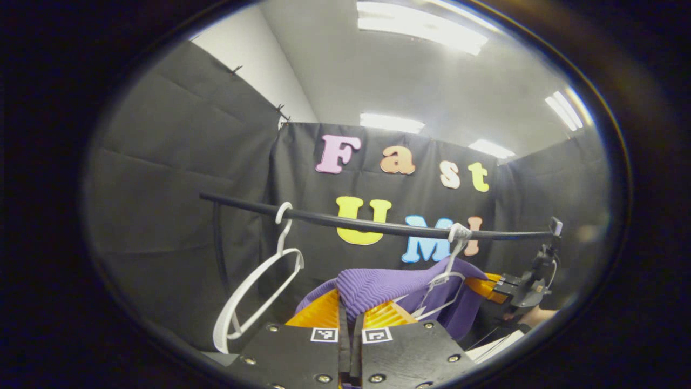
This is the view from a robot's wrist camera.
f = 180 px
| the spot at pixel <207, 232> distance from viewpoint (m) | 0.637 |
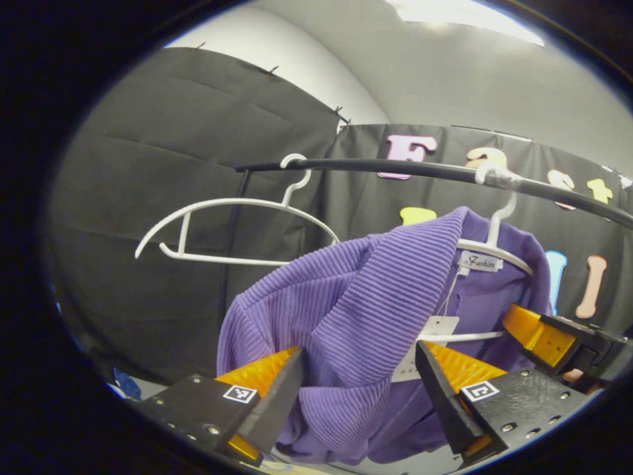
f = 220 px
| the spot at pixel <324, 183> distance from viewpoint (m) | 1.130 |
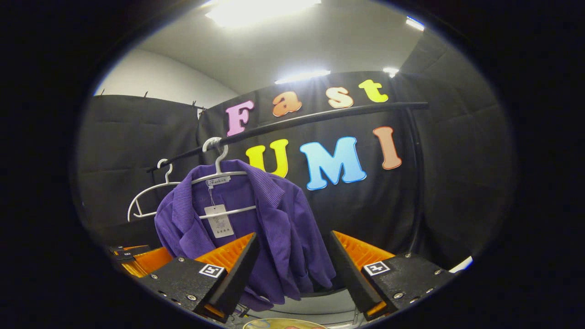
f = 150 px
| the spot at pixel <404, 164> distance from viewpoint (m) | 0.778 |
